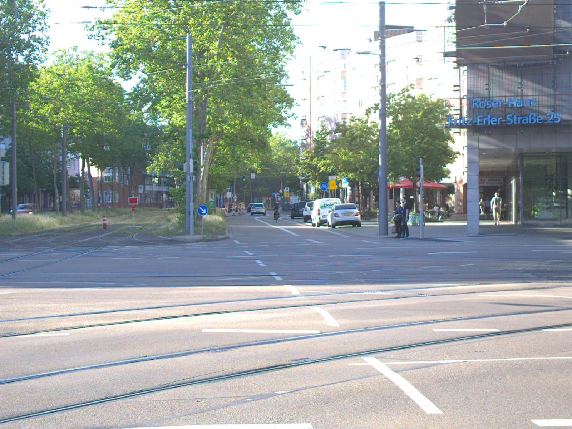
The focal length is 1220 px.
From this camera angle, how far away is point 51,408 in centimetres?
955

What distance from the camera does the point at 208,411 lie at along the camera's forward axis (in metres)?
9.19

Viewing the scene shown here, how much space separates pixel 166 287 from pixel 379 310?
656 cm

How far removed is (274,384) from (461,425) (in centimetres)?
249

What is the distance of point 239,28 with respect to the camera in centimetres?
6331

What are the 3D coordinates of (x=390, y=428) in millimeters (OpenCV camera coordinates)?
(720, 1472, 8466)

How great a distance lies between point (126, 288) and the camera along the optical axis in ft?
74.7

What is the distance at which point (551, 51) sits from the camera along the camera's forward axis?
53.2m

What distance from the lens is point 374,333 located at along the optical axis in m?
14.6

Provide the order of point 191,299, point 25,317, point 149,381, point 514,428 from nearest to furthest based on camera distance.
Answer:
point 514,428, point 149,381, point 25,317, point 191,299

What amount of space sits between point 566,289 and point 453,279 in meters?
3.36

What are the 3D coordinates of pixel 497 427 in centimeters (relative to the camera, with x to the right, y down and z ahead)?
(149, 149, 862)

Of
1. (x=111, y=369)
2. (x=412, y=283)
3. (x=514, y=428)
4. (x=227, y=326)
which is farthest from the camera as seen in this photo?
(x=412, y=283)

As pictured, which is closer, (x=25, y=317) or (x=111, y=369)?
(x=111, y=369)

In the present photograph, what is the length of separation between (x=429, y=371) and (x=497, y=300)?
8.33 metres

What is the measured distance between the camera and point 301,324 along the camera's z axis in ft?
50.8

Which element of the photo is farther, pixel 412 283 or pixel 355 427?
pixel 412 283

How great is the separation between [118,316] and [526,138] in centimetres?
4035

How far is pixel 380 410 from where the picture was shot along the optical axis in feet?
30.2

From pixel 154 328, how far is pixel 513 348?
4715mm

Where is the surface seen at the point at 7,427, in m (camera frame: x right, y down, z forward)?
(-1.98, 1.50, 8.74)

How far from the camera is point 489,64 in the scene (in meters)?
54.5

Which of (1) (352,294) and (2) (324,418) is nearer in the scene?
(2) (324,418)
